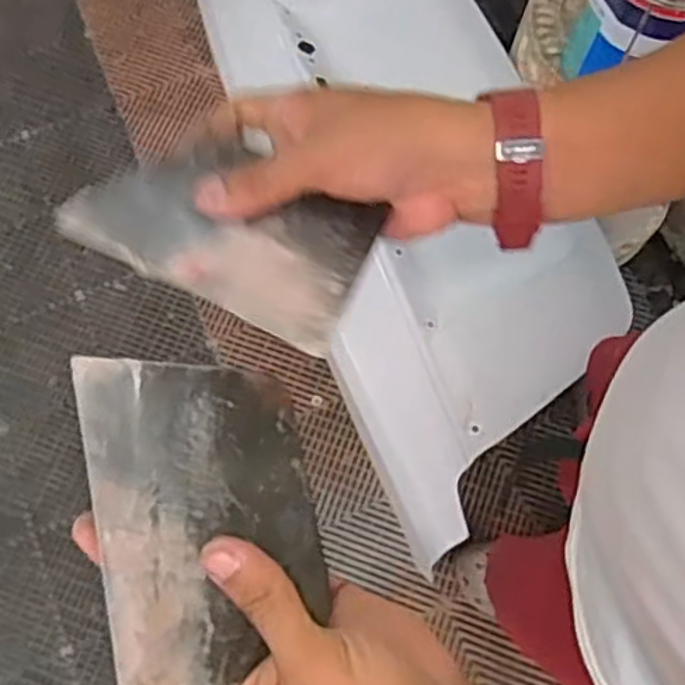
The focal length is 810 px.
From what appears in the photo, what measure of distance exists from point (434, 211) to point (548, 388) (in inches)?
29.58

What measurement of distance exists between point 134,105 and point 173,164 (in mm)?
1445

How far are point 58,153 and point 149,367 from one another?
150.7 cm

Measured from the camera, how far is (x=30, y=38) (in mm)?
1802

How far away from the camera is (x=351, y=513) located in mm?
1471

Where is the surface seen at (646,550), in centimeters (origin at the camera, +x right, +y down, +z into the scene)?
(15.4, 10.5, 41.5)

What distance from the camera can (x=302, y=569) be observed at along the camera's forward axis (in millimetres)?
375

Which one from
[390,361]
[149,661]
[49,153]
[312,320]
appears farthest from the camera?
[49,153]

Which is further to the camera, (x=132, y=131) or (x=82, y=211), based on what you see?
(x=132, y=131)

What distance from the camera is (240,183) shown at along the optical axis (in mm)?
384

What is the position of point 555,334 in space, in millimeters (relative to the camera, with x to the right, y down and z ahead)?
(293, -11, 1103)

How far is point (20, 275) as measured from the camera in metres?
1.645

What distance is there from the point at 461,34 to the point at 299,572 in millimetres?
1093

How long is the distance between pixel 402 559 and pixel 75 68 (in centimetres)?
124.9

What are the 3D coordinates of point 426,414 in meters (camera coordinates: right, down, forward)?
(0.114, 0.096, 1.107)

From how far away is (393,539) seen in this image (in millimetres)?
1465

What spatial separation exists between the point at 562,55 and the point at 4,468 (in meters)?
1.194

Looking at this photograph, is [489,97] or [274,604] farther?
[489,97]

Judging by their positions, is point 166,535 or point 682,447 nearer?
point 166,535

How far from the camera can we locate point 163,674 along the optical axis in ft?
1.075

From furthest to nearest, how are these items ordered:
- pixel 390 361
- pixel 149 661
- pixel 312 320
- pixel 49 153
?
pixel 49 153 > pixel 390 361 > pixel 312 320 > pixel 149 661

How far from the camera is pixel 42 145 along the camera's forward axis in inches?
67.34

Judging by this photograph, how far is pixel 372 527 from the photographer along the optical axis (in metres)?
1.468
